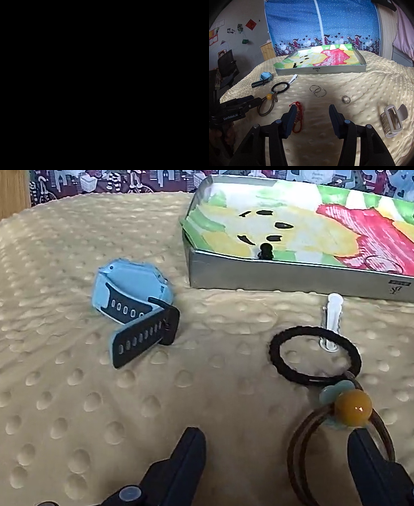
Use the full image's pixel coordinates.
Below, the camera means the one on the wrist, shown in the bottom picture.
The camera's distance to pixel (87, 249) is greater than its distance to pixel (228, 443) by 16.2 centimeters.
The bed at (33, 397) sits 14.4 centimeters from the camera.
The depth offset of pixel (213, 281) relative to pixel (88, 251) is -4.7 centimeters.
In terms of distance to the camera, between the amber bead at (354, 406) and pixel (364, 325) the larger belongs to pixel (364, 325).
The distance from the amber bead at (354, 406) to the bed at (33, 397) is 16.2 centimeters.
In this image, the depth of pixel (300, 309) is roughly 21.7 centimeters.
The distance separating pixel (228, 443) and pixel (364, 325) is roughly 14.3 centimeters.
